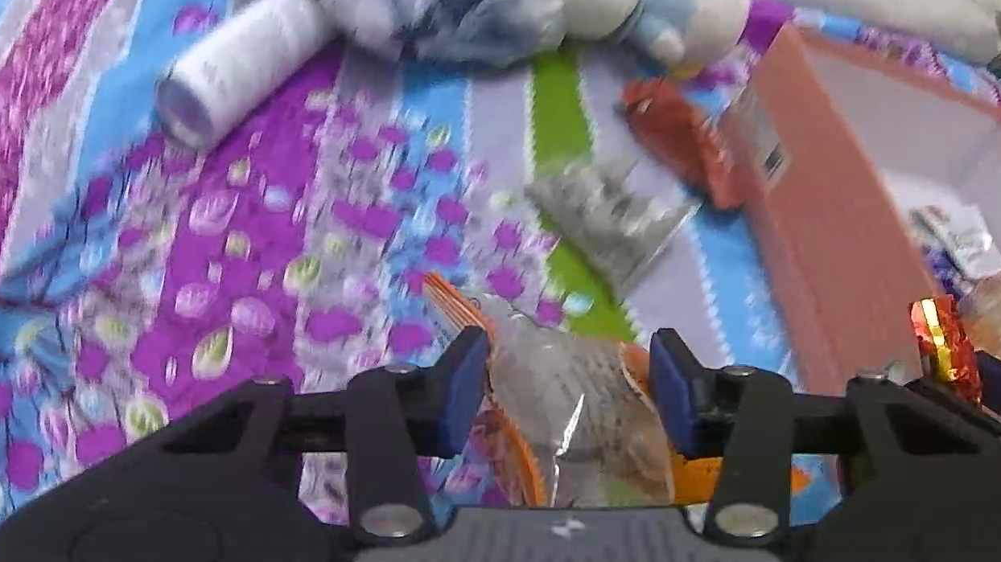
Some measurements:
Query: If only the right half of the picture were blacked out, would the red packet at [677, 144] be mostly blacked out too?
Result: Yes.
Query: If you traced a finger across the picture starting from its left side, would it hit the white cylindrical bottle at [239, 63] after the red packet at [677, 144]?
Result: No.
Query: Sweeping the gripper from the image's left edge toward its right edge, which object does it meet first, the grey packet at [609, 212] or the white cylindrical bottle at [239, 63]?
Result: The white cylindrical bottle.
